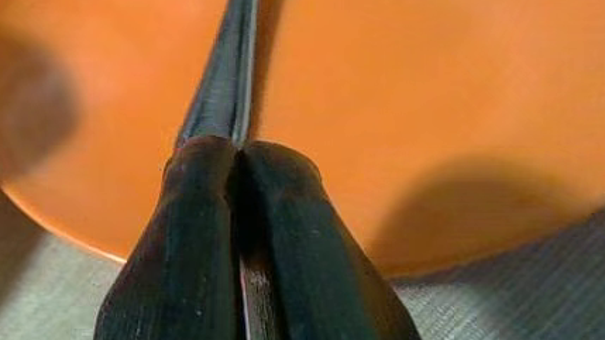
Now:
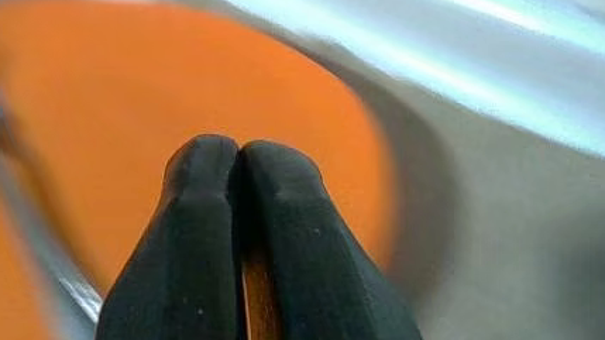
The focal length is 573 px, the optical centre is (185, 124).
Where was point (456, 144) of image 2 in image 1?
out of view
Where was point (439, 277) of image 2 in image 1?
out of view
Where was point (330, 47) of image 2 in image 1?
out of view
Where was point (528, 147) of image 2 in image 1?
out of view
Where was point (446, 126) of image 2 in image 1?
out of view
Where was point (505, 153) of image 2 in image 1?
out of view
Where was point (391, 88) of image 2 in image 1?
out of view
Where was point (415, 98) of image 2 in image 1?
out of view
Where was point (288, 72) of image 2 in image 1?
out of view
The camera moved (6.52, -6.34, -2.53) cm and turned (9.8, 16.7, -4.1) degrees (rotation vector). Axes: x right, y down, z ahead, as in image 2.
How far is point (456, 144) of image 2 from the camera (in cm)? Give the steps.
Match in image 1: out of view, so can't triangulate
Depth by eye ≈ 19.0 cm
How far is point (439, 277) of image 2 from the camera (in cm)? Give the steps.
Match in image 1: out of view, so can't triangulate
Depth by eye ≈ 16.4 cm
